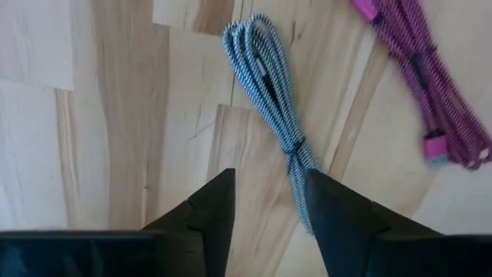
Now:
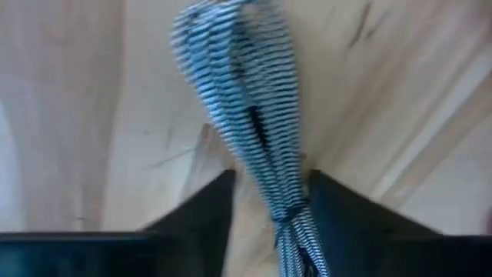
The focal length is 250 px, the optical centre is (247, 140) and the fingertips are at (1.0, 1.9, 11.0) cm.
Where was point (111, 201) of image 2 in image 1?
[165, 170]
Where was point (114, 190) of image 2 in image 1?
[167, 162]
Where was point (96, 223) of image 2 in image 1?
[155, 189]
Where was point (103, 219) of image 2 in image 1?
[160, 185]
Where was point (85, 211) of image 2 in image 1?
[148, 180]
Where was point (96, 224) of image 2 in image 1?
[155, 190]
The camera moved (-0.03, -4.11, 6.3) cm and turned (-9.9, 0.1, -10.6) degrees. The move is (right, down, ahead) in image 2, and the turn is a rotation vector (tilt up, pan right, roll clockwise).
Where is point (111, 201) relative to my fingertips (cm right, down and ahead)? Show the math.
Match in image 1: (165, 170)
Lens distortion: small
Corrected for the turn = (165, 170) rotated by (9.9, -0.1, 10.6) degrees = (164, 111)
Disparity in y = 111 - 201 = -90 px
Pixels from centre = 111 - 140 = -29 px
Depth = (focal length · move down - pixels from centre · move ahead) / disparity = (250 · (-4.11) - (-29) · 6.3) / (-90) = (-1027.5 - (-182.7)) / (-90) = -844.8 / (-90) = 9.4 cm
Right of the camera = (x - centre x) · depth / focal length = (111 - 247) · 9.4 / 250 = -5.1 cm
Down from the camera = (y - centre y) · depth / focal length = (201 - 140) · 9.4 / 250 = 2.3 cm
Offset = (right, down, depth) - fingertips = (-5.1, 2.3, 9.4) - (1.0, 1.9, 11.0) = (-6.1, 0.4, -1.6) cm
Between the fingers? no
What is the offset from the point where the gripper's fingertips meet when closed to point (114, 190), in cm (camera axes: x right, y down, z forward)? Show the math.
Match in image 1: (167, 162)
Lens distortion: small
Corrected for the turn = (167, 162) rotated by (9.9, -0.1, 10.6) degrees = (167, 104)
Disparity in y = 104 - 190 = -86 px
Pixels from centre = 104 - 140 = -36 px
Depth = (focal length · move down - pixels from centre · move ahead) / disparity = (250 · (-4.11) - (-36) · 6.3) / (-86) = (-1027.5 - (-226.8)) / (-86) = -800.7 / (-86) = 9.3 cm
Right of the camera = (x - centre x) · depth / focal length = (114 - 247) · 9.3 / 250 = -4.9 cm
Down from the camera = (y - centre y) · depth / focal length = (190 - 140) · 9.3 / 250 = 1.9 cm
Offset = (right, down, depth) - fingertips = (-4.9, 1.9, 9.3) - (1.0, 1.9, 11.0) = (-5.9, 0.0, -1.7) cm
Between the fingers? no
